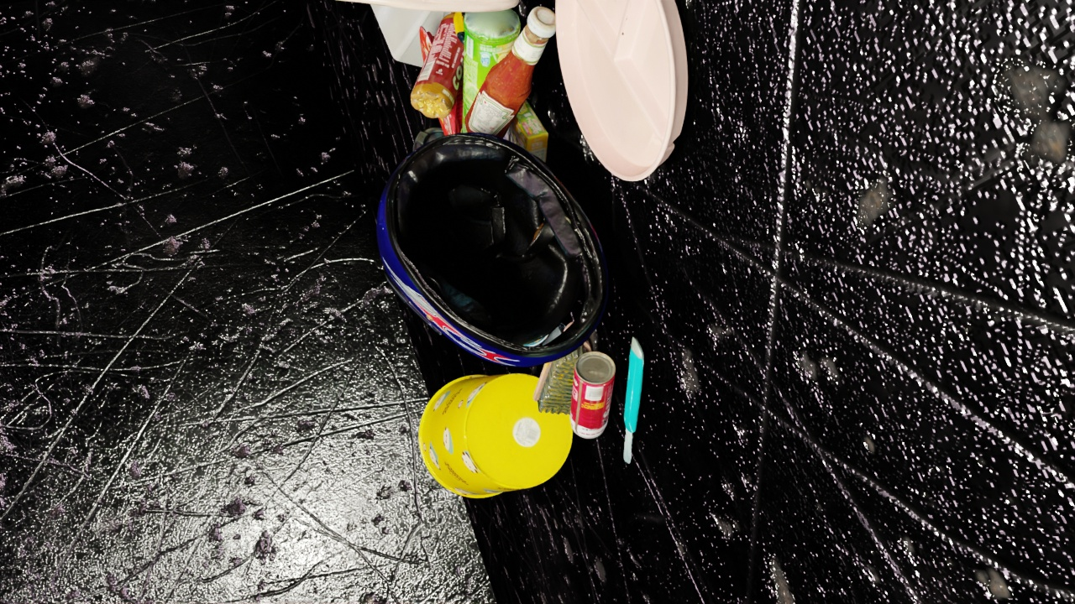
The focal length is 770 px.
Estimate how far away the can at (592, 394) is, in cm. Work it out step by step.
Opposite edges: (597, 351), (586, 438)
Actual size across the view ≈ 11.9 cm
Size in pixels = √((597 − 586)² + (438 − 351)²) = 88 px
Depth = focal length × actual size ÷ size in pixels = 770 × 11.9 ÷ 88 = 104.1 cm
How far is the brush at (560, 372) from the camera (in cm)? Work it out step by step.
Opposite edges: (590, 339), (564, 413)
Actual size across the view ≈ 11.2 cm
Size in pixels = √((590 − 564)² + (413 − 339)²) = 78 px
Depth = focal length × actual size ÷ size in pixels = 770 × 11.2 ÷ 78 = 110.6 cm
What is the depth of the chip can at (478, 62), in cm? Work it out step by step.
Opposite edges: (469, 13), (468, 131)
Actual size across the view ≈ 15.9 cm
Size in pixels = √((469 − 468)² + (131 − 13)²) = 118 px
Depth = focal length × actual size ÷ size in pixels = 770 × 15.9 ÷ 118 = 103.8 cm
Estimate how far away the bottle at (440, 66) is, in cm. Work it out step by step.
Opposite edges: (453, 15), (415, 109)
Actual size across the view ≈ 14.0 cm
Size in pixels = √((453 − 415)² + (109 − 15)²) = 101 px
Depth = focal length × actual size ÷ size in pixels = 770 × 14.0 ÷ 101 = 106.7 cm
